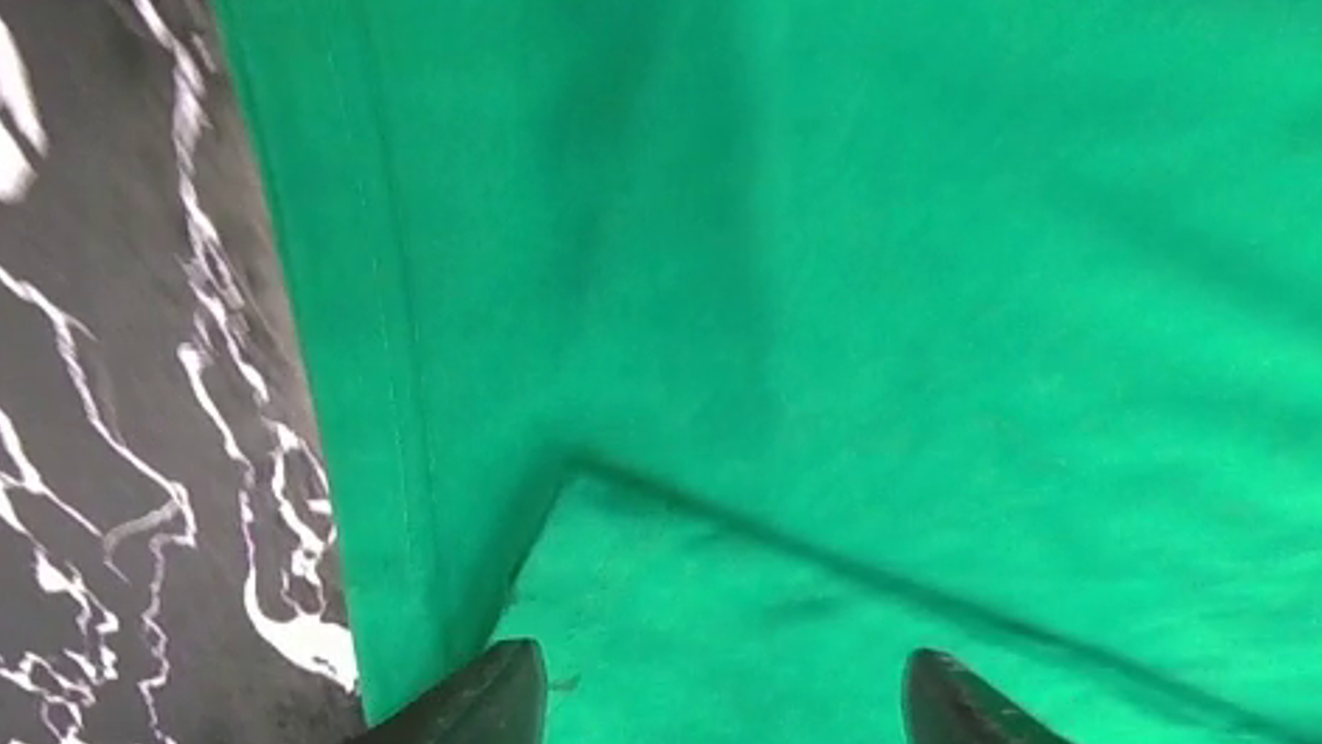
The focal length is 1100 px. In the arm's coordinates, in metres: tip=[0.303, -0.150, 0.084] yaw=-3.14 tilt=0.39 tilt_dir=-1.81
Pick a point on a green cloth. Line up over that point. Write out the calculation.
Green cloth: pixel (1073, 268)
Going straight down, the gripper lands at: (688, 445)
Offset right in the picture ≈ 0.072 m
Offset up in the picture ≈ 0.035 m
Picture right, in the arm's axes = (cos(yaw), sin(yaw)) = (cos(-3.14), sin(-3.14)) = (-1.000, -0.002)
Picture up, in the arm's axes = (-sin(yaw), cos(yaw)) = (0.002, -1.000)
Move = offset right × picture right + offset up × picture up = 0.072 × (-1.000, -0.002) + 0.035 × (0.002, -1.000) = (-0.072, -0.035) m
Goal = tip + move = (0.303, -0.150) + (-0.072, -0.035) = (0.231, -0.185) m
Length of the move = √((-0.072)² + (-0.035)²) = 0.080 m
Lined up already (within 0.02 m)? 0.080 ≥ 0.02, so no
